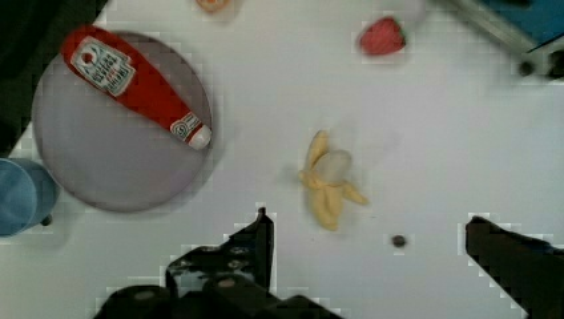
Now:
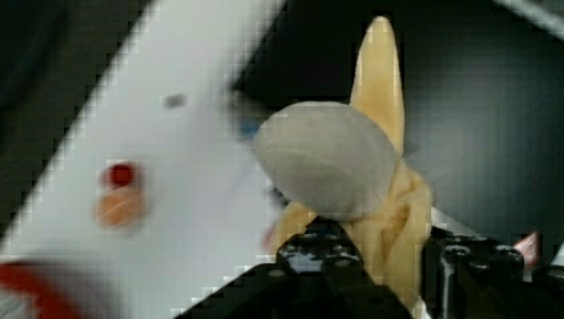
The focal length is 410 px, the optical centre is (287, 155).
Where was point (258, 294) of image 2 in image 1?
on the gripper
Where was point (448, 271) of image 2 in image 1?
on the gripper
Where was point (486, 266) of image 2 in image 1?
on the gripper
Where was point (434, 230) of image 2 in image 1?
on the gripper
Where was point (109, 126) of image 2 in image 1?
out of view
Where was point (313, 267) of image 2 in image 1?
on the gripper
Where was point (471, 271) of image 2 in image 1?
on the gripper
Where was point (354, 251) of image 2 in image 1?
on the gripper
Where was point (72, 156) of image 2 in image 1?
out of view
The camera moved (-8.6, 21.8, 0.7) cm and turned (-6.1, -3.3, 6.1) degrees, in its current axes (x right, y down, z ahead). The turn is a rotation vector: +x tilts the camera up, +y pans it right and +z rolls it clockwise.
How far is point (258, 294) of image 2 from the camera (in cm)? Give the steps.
Same point in image 1: it moves with the camera, so can't triangulate
Depth ≈ 9.7 cm
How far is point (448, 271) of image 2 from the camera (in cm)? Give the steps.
Same point in image 1: it moves with the camera, so can't triangulate
Depth ≈ 12.5 cm
